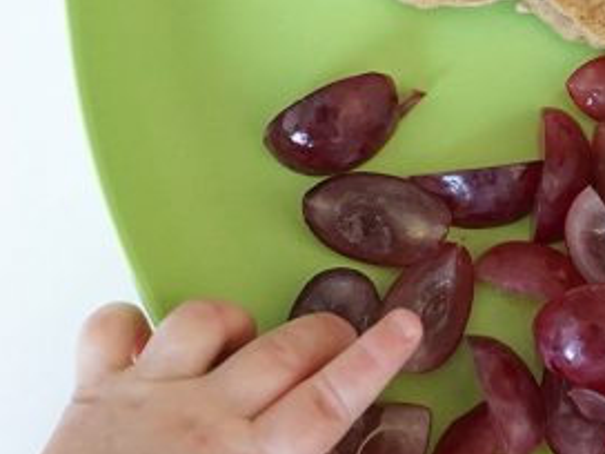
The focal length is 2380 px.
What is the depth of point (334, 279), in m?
0.456
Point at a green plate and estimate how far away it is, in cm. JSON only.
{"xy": [305, 16], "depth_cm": 47.5}
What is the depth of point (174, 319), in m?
0.443
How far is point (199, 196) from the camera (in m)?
0.466
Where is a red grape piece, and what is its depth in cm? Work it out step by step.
Pixel: (339, 123)
Edge pixels: (272, 152), (421, 92)
Apparent size = √((421 − 272)² + (152 − 92)²) = 161 px
Actual size ≈ 3.1 cm
Distance from the camera = focal length × actual size ÷ apparent size = 2380 × 3.1 ÷ 161 = 45.8 cm
